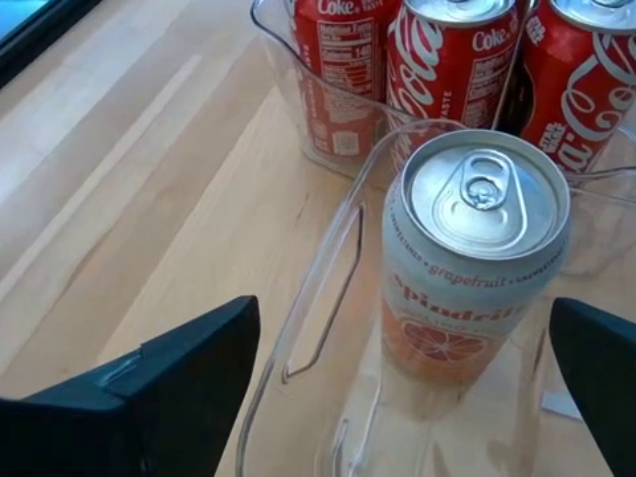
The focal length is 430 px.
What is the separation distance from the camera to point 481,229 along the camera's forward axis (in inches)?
5.10

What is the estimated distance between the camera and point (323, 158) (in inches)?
12.07

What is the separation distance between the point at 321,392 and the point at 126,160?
9.23 inches

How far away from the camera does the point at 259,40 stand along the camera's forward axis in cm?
41.5

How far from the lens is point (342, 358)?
0.782 ft

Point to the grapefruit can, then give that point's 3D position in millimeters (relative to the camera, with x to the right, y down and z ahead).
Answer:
(475,252), at (48, 4, 127)

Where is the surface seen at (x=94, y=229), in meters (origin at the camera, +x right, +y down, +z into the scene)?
(-0.153, -0.006, 0.308)

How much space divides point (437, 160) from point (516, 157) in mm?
27

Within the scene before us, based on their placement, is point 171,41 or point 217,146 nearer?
point 217,146

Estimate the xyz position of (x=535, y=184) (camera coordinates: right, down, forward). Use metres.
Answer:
(0.071, -0.018, 0.135)

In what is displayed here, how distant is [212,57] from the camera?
1.334 feet

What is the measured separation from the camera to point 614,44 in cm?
17.4

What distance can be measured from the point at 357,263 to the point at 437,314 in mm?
122

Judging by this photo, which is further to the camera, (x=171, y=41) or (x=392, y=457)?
(x=171, y=41)

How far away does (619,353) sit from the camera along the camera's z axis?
0.243ft

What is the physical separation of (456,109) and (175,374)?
0.194 m

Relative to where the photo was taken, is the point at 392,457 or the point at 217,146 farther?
the point at 217,146

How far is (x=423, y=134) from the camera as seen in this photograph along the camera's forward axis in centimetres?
23.2
